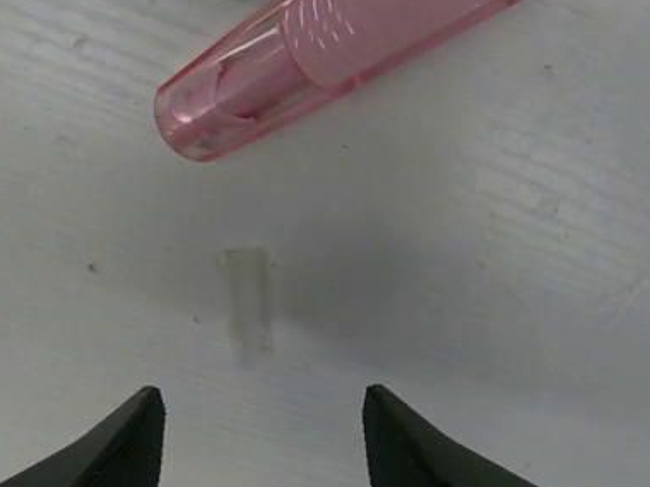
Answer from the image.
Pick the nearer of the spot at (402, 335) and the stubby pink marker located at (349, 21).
the stubby pink marker located at (349, 21)
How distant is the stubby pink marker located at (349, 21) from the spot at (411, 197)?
4.6 cm
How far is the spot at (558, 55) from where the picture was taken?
15.1 cm
